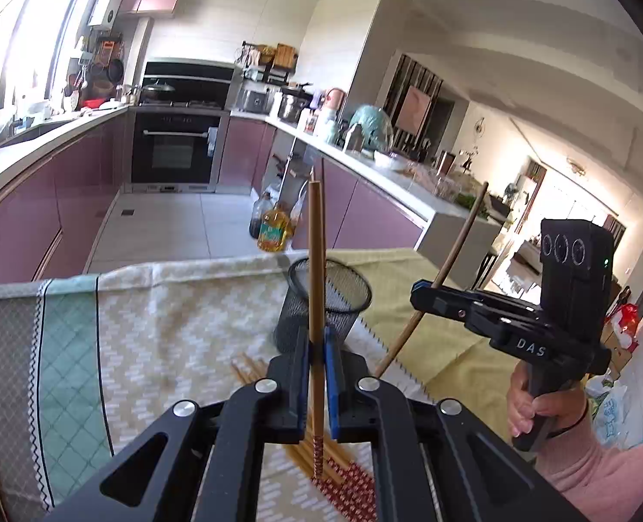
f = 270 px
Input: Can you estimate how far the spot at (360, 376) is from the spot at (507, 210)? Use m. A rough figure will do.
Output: They're about 3.2 m apart.
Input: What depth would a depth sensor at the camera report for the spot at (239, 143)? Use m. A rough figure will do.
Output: Around 2.1 m.
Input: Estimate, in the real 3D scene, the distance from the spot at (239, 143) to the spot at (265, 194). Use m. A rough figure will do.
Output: Roughly 0.8 m.
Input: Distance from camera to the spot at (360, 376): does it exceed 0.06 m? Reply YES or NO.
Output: YES
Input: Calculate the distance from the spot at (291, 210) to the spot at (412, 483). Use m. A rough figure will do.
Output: Approximately 1.8 m.
